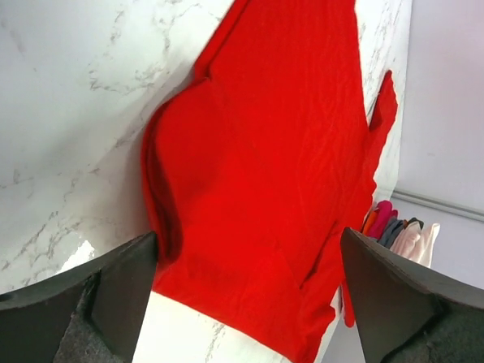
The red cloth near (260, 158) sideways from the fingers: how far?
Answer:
1.0cm to the right
